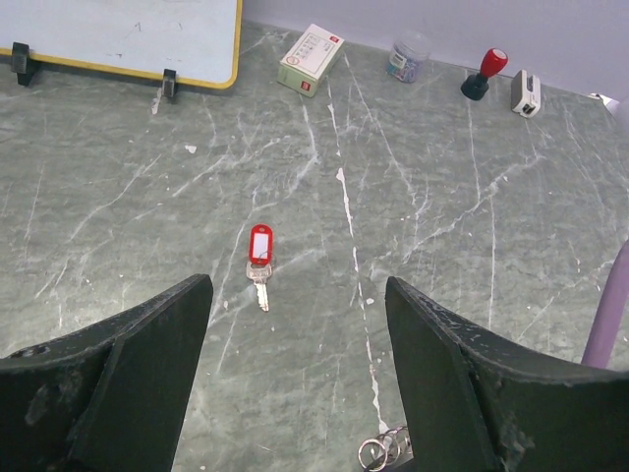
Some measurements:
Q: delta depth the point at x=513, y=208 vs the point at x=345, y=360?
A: 17.3 cm
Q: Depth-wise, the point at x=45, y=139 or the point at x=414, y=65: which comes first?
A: The point at x=45, y=139
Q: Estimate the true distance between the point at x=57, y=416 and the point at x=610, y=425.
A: 7.9 cm
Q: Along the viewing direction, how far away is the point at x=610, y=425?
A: 4.1 cm
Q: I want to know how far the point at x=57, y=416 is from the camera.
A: 6.4 cm
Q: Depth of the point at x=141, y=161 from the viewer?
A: 40.7 cm
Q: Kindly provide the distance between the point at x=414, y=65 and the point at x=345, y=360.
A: 46.6 cm
